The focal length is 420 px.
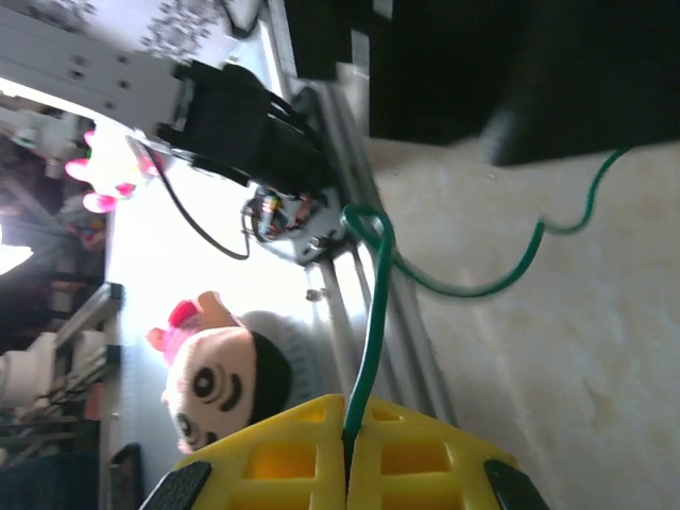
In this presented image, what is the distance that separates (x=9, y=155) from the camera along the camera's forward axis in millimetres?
2853

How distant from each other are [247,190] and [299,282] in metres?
0.17

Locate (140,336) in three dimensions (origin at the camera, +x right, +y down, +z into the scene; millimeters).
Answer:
(-299, 115, 624)

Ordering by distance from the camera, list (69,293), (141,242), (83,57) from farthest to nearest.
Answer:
(69,293) > (141,242) > (83,57)

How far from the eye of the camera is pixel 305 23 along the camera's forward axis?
7.0cm

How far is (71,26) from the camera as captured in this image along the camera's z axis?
503 mm

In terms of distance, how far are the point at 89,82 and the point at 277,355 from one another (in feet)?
0.82

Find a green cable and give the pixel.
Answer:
(374, 320)

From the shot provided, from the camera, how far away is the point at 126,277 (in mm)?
710

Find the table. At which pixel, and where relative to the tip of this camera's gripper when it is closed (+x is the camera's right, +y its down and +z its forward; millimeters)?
[553, 362], offset (124, 25, 149)

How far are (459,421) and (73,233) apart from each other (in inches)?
132.58

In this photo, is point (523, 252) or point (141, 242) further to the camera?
point (141, 242)

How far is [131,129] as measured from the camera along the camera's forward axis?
30.2 centimetres

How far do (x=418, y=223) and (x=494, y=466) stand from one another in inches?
10.79

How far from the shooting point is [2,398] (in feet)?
2.60

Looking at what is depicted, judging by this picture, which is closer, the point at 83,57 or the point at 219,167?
the point at 83,57

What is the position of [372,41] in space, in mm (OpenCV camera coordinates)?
(5, -32, 61)

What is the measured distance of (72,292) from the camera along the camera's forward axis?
285.7 centimetres

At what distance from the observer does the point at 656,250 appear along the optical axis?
219mm
